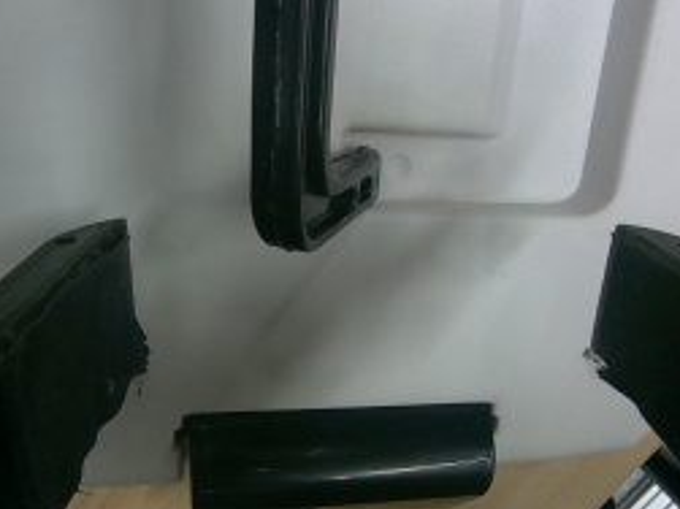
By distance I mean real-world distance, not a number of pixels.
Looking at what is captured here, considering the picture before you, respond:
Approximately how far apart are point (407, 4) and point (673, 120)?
0.065m

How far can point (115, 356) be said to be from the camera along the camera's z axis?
0.090 metres

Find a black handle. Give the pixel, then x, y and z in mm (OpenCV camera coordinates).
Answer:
(291, 87), at (-6, -20, 69)

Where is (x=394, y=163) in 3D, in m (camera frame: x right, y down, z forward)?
(0.011, -0.019, 0.125)

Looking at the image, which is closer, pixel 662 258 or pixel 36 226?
pixel 662 258

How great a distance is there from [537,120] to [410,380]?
0.065m

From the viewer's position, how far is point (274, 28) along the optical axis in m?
0.067

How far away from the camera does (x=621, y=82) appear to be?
0.128 meters

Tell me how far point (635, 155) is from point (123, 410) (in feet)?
0.415

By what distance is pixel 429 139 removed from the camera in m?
0.125

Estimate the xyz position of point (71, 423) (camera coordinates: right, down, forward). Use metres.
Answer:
(-0.035, 0.022, 0.075)

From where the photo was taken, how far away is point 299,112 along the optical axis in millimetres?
68

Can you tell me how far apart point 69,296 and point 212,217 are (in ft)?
0.156

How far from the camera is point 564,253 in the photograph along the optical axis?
0.449 ft

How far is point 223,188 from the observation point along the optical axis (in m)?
0.118

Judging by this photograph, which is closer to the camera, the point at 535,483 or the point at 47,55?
the point at 47,55

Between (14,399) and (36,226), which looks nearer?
(14,399)

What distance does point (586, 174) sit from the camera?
135 millimetres

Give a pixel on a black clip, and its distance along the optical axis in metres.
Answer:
[342, 461], 0.133 metres
